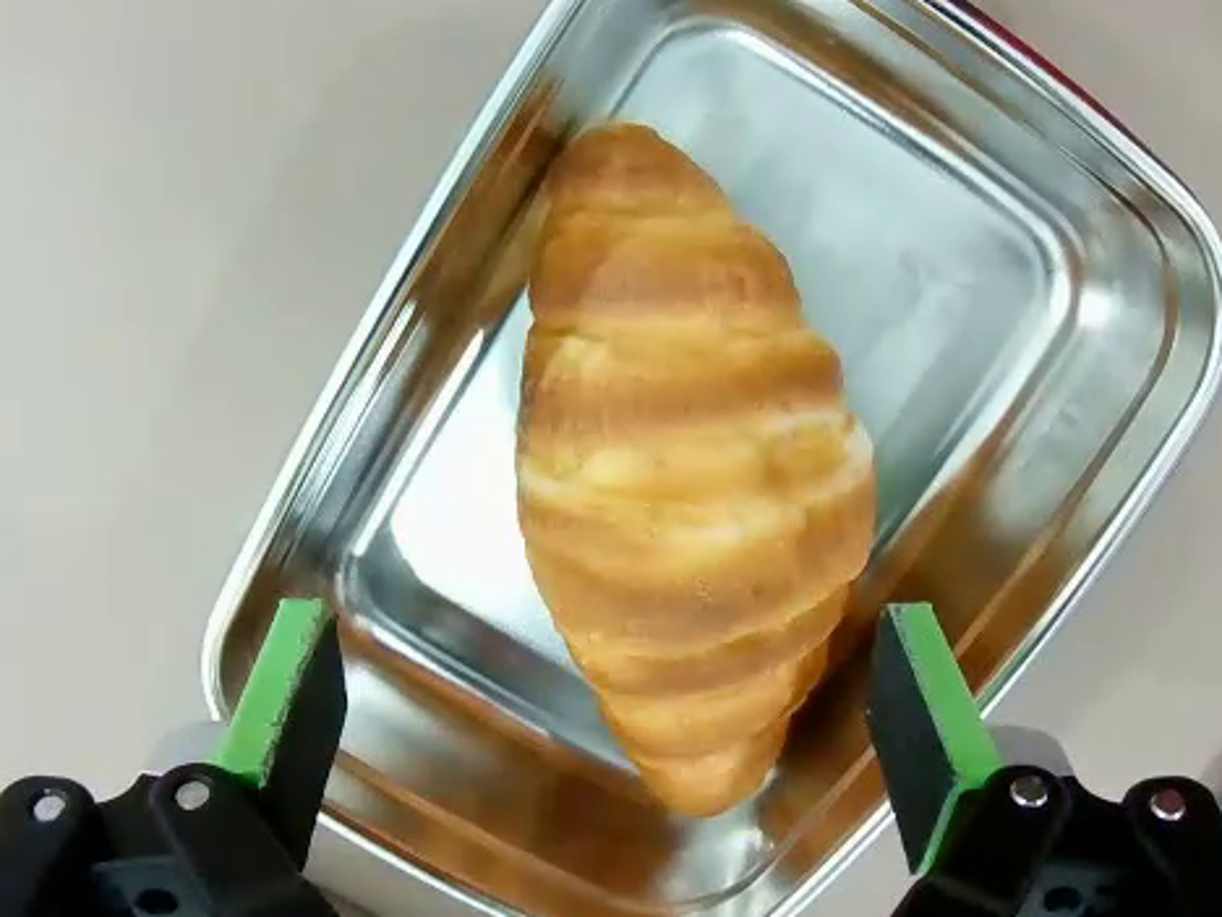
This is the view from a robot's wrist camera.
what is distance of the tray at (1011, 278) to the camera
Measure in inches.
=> 7.3 in
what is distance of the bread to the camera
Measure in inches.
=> 6.2 in
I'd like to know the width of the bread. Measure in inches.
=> 2.5 in
